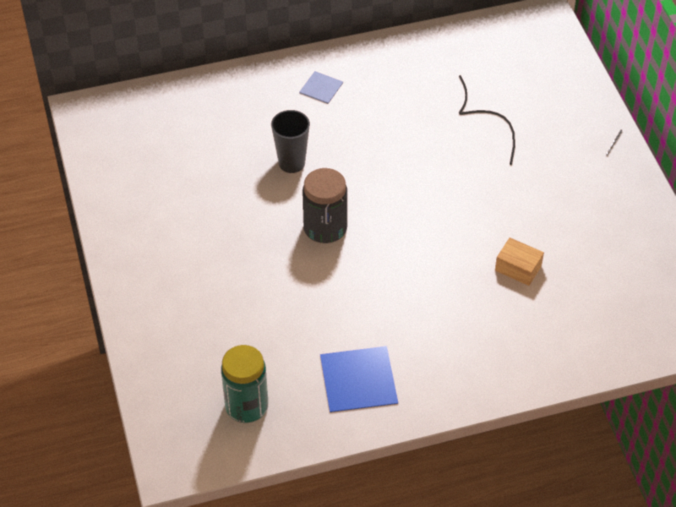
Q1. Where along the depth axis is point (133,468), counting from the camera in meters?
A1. It's about 2.25 metres away.

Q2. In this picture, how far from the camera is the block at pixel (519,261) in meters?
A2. That's 2.45 metres.

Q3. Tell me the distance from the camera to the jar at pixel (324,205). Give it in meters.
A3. That's 2.44 metres.

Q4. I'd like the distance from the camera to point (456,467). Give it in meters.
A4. 3.24 metres, roughly.

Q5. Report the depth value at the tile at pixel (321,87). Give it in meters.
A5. It's roughly 2.74 metres from the lens.

